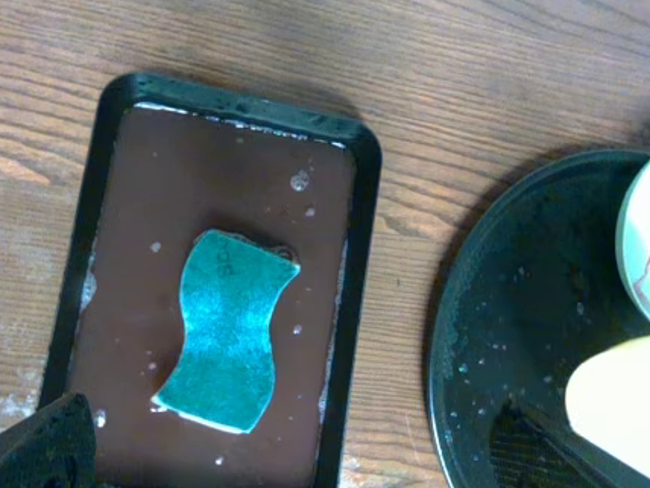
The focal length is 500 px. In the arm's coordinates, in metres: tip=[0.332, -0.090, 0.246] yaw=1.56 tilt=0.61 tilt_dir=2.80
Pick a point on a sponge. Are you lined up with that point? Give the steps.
Sponge: at (227, 329)
Spot straight below the gripper: (211, 341)
Offset right in the picture ≈ 0.010 m
Offset up in the picture ≈ 0.008 m
Picture right, in the arm's axes = (cos(yaw), sin(yaw)) = (cos(1.56), sin(1.56)) = (0.011, 1.000)
Picture up, in the arm's axes = (-sin(yaw), cos(yaw)) = (-1.000, 0.011)
Move = offset right × picture right + offset up × picture up = 0.010 × (0.011, 1.000) + 0.008 × (-1.000, 0.011) = (-0.008, 0.010) m
New position = tip + move = (0.332, -0.090) + (-0.008, 0.010) = (0.324, -0.080) m
Length of the move = √((-0.008)² + 0.010²) = 0.013 m
Lined up (within 0.02 m)? 0.013 < 0.02, so yes
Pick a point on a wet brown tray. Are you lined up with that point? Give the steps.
Wet brown tray: at (132, 202)
Spot straight below the gripper: (211, 341)
Offset right in the picture ≈ -0.055 m
Offset up in the picture ≈ 0.093 m
Picture right, in the arm's axes = (cos(yaw), sin(yaw)) = (cos(1.56), sin(1.56)) = (0.011, 1.000)
Picture up, in the arm's axes = (-sin(yaw), cos(yaw)) = (-1.000, 0.011)
Move = offset right × picture right + offset up × picture up = -0.055 × (0.011, 1.000) + 0.093 × (-1.000, 0.011) = (-0.094, -0.054) m
New position = tip + move = (0.332, -0.090) + (-0.094, -0.054) = (0.238, -0.144) m
Length of the move = √((-0.094)² + (-0.054)²) = 0.108 m
Lined up (within 0.02 m)? 0.108 ≥ 0.02, so no
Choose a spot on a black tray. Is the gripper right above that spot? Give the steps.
Black tray: at (489, 324)
Spot straight below the gripper: (211, 341)
Offset right in the picture ≈ 0.214 m
Offset up in the picture ≈ 0.010 m
Picture right, in the arm's axes = (cos(yaw), sin(yaw)) = (cos(1.56), sin(1.56)) = (0.011, 1.000)
Picture up, in the arm's axes = (-sin(yaw), cos(yaw)) = (-1.000, 0.011)
Move = offset right × picture right + offset up × picture up = 0.214 × (0.011, 1.000) + 0.010 × (-1.000, 0.011) = (-0.008, 0.214) m
New position = tip + move = (0.332, -0.090) + (-0.008, 0.214) = (0.324, 0.124) m
Length of the move = √((-0.008)² + 0.214²) = 0.214 m
Lined up (within 0.02 m)? 0.214 ≥ 0.02, so no
